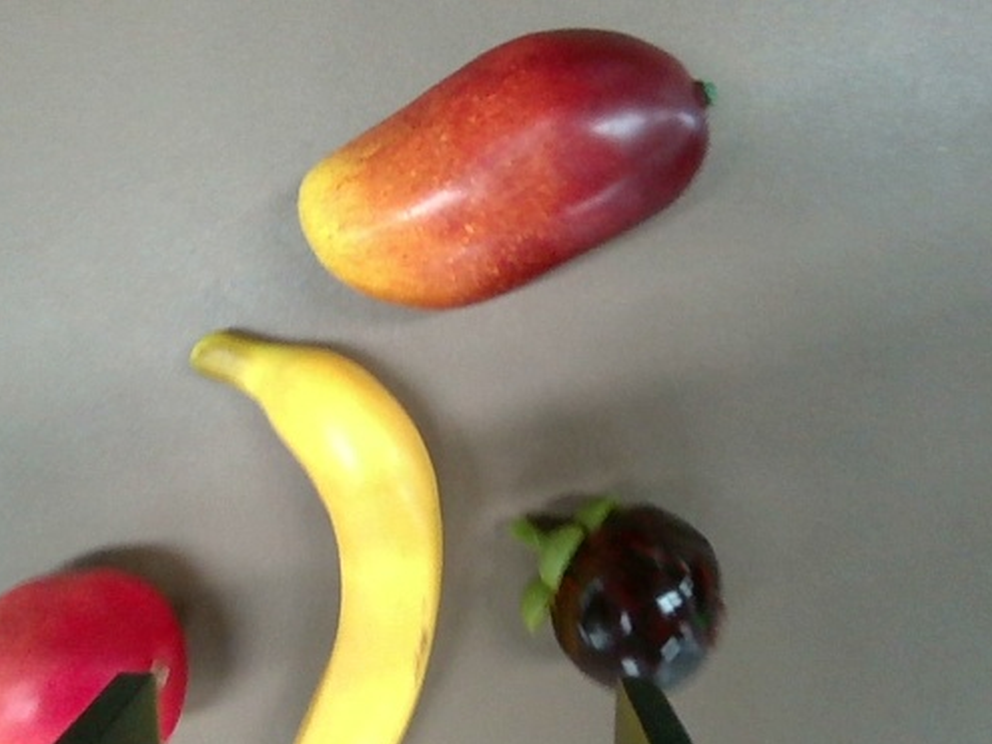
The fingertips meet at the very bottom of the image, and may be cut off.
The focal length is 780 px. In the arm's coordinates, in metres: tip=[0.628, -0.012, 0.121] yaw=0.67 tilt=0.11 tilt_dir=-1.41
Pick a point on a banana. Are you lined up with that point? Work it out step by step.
Banana: at (369, 558)
Where the gripper would land: (419, 559)
Gap right in the picture ~ -0.016 m
Gap up in the picture ~ 0.001 m
Picture right, in the arm's axes = (cos(yaw), sin(yaw)) = (cos(0.67), sin(0.67)) = (0.784, 0.621)
Picture up, in the arm's axes = (-sin(yaw), cos(yaw)) = (-0.621, 0.784)
Move = gap right * picture right + gap up * picture up = -0.016 * (0.784, 0.621) + 0.001 * (-0.621, 0.784) = (-0.013, -0.009) m
New position = tip + move = (0.628, -0.012) + (-0.013, -0.009) = (0.615, -0.021) m
Distance to move = sqrt((-0.013)**2 + (-0.009)**2) = 0.016 m
Lined up (within 0.02 m)? 0.016 < 0.02, so yes
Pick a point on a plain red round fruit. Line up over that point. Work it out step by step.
Plain red round fruit: at (59, 666)
Where the gripper would land: (419, 559)
Gap right in the picture ~ -0.113 m
Gap up in the picture ~ -0.027 m
Picture right, in the arm's axes = (cos(yaw), sin(yaw)) = (cos(0.67), sin(0.67)) = (0.784, 0.621)
Picture up, in the arm's axes = (-sin(yaw), cos(yaw)) = (-0.621, 0.784)
Move = gap right * picture right + gap up * picture up = -0.113 * (0.784, 0.621) + (-0.027) * (-0.621, 0.784) = (-0.072, -0.091) m
New position = tip + move = (0.628, -0.012) + (-0.072, -0.091) = (0.556, -0.103) m
Distance to move = sqrt((-0.072)**2 + (-0.091)**2) = 0.116 m
Lined up before moving (within 0.02 m)? 0.116 >= 0.02, so no
